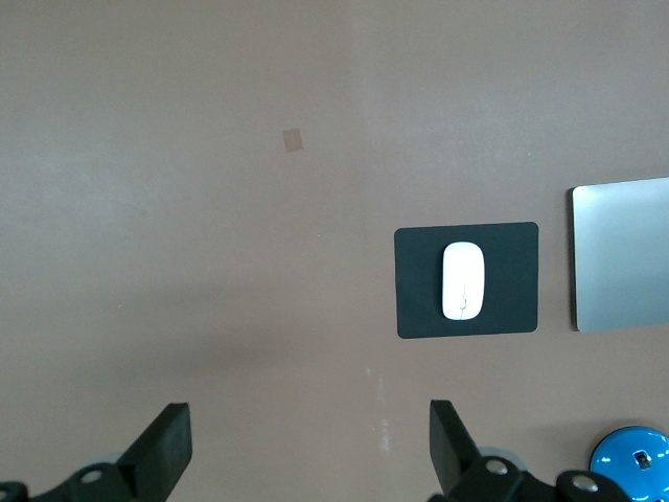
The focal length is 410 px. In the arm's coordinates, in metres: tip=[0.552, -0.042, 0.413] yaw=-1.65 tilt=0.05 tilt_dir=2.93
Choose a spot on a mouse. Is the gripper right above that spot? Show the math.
Mouse: pixel (463, 282)
Where the gripper would land: (332, 259)
Error right in the image ≈ 0.183 m
Error up in the image ≈ -0.034 m
Image right, in the arm's axes = (cos(yaw), sin(yaw)) = (cos(-1.65), sin(-1.65)) = (-0.079, -0.997)
Image up, in the arm's axes = (-sin(yaw), cos(yaw)) = (0.997, -0.079)
Move = error right × image right + error up × image up = 0.183 × (-0.079, -0.997) + (-0.034) × (0.997, -0.079) = (-0.048, -0.180) m
New position = tip + move = (0.552, -0.042) + (-0.048, -0.180) = (0.504, -0.222) m
Distance to move = √((-0.048)² + (-0.180)²) = 0.186 m
Lined up (within 0.02 m)? 0.186 ≥ 0.02, so no
